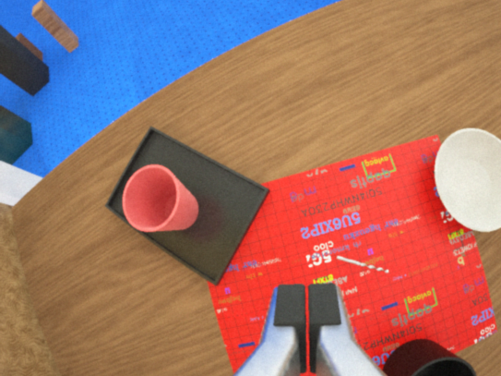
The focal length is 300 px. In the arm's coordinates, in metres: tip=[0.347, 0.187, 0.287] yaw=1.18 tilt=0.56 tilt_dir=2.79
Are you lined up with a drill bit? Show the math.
Drill bit: at (360, 263)
Spot straight below the gripper: (311, 274)
Gap right in the image: about 0.056 m
Gap up in the image: about 0.010 m
Image right, in the arm's axes = (cos(yaw), sin(yaw)) = (cos(1.18), sin(1.18)) = (0.381, 0.925)
Image up, in the arm's axes = (-sin(yaw), cos(yaw)) = (-0.925, 0.381)
Move = gap right * image right + gap up * image up = 0.056 * (0.381, 0.925) + 0.010 * (-0.925, 0.381) = (0.012, 0.056) m
Goal = tip + move = (0.347, 0.187) + (0.012, 0.056) = (0.359, 0.243) m
Length of the move = sqrt(0.012^2 + 0.056^2) = 0.057 m
Lined up (within 0.02 m)? 0.057 >= 0.02, so no
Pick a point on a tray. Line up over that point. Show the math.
Tray: at (214, 197)
Spot straight below the gripper: (311, 274)
Gap right in the image: about -0.118 m
Gap up in the image: about 0.094 m
Image right, in the arm's axes = (cos(yaw), sin(yaw)) = (cos(1.18), sin(1.18)) = (0.381, 0.925)
Image up, in the arm's axes = (-sin(yaw), cos(yaw)) = (-0.925, 0.381)
Move = gap right * image right + gap up * image up = -0.118 * (0.381, 0.925) + 0.094 * (-0.925, 0.381) = (-0.132, -0.073) m
Goal = tip + move = (0.347, 0.187) + (-0.132, -0.073) = (0.215, 0.114) m
Length of the move = sqrt((-0.132)^2 + (-0.073)^2) = 0.151 m
Already lined up (within 0.02 m)? 0.151 >= 0.02, so no
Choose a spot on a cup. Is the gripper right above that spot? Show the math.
Cup: at (158, 200)
Spot straight below the gripper: (311, 274)
Gap right in the image: about -0.186 m
Gap up in the image: about 0.087 m
Image right, in the arm's axes = (cos(yaw), sin(yaw)) = (cos(1.18), sin(1.18)) = (0.381, 0.925)
Image up, in the arm's axes = (-sin(yaw), cos(yaw)) = (-0.925, 0.381)
Move = gap right * image right + gap up * image up = -0.186 * (0.381, 0.925) + 0.087 * (-0.925, 0.381) = (-0.151, -0.139) m
Goal = tip + move = (0.347, 0.187) + (-0.151, -0.139) = (0.196, 0.048) m
Length of the move = sqrt((-0.151)^2 + (-0.139)^2) = 0.205 m
Lined up (within 0.02 m)? 0.205 >= 0.02, so no
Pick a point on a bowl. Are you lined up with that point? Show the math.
Bowl: at (478, 179)
Spot straight below the gripper: (311, 274)
Gap right in the image: about 0.226 m
Gap up in the image: about 0.105 m
Image right, in the arm's axes = (cos(yaw), sin(yaw)) = (cos(1.18), sin(1.18)) = (0.381, 0.925)
Image up, in the arm's axes = (-sin(yaw), cos(yaw)) = (-0.925, 0.381)
Move = gap right * image right + gap up * image up = 0.226 * (0.381, 0.925) + 0.105 * (-0.925, 0.381) = (-0.011, 0.249) m
Goal = tip + move = (0.347, 0.187) + (-0.011, 0.249) = (0.336, 0.436) m
Length of the move = sqrt((-0.011)^2 + 0.249^2) = 0.249 m
Lined up (within 0.02 m)? 0.249 >= 0.02, so no
